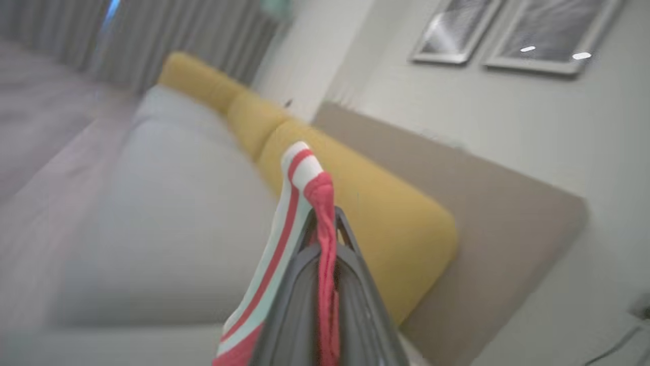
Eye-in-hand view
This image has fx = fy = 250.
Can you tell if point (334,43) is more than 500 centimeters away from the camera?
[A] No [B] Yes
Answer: A
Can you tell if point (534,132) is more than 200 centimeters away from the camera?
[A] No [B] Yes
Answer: A
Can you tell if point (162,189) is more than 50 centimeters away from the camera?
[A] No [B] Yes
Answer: B
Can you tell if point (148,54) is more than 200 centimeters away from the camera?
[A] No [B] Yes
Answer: B
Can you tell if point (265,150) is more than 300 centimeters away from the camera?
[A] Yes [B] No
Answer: B
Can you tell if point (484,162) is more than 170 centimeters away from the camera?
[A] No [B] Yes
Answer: A
